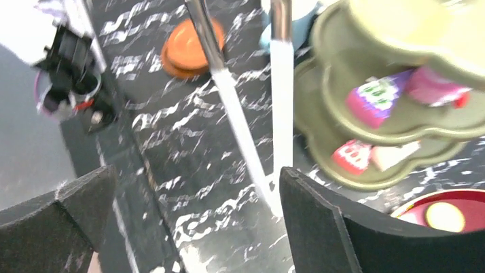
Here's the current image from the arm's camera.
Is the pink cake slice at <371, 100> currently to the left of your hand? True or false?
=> false
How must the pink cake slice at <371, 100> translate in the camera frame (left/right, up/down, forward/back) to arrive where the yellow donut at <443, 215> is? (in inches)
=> right 5.9 inches / down 6.0 inches / forward 3.4 inches
